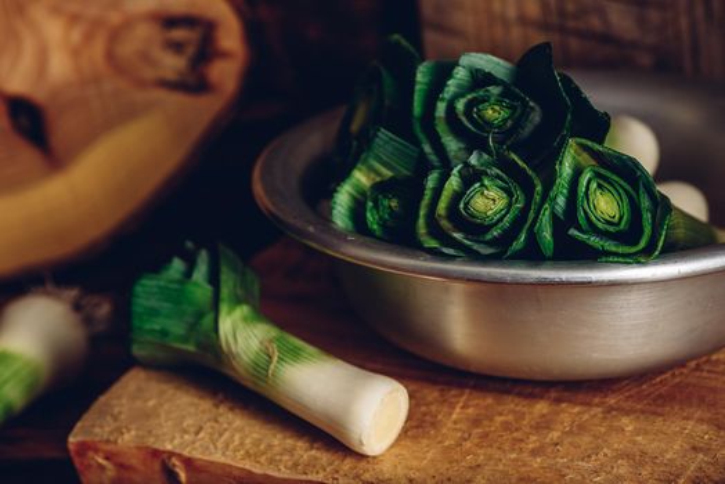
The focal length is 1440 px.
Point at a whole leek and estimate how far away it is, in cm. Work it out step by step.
Location: (259, 349)
Edge pixels: (140, 280), (397, 432)
Size in the image = √((397 − 140)² + (432 − 280)²) = 299 px
Physical size ≈ 14.0 cm
Distance from the camera = focal length × physical size ÷ size in the image = 1440 × 14.0 ÷ 299 = 67.4 cm
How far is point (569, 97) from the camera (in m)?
0.64
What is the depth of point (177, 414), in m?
0.68
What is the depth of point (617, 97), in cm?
80.2
